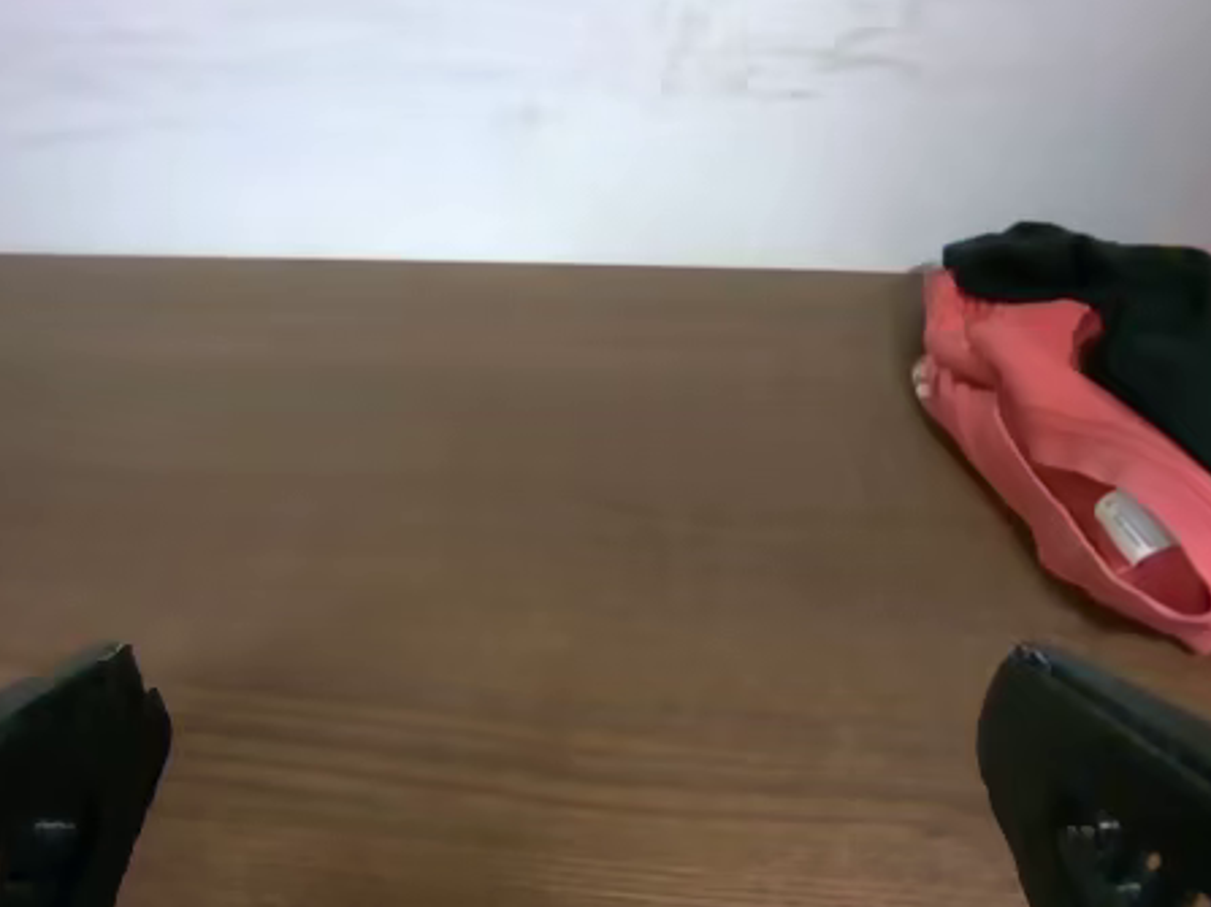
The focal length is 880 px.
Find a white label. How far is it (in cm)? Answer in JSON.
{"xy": [1136, 534], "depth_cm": 32.2}
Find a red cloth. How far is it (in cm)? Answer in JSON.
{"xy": [1057, 445], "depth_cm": 36.8}
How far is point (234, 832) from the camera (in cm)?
26.7
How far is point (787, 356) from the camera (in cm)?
50.7
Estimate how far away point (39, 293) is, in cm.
58.5
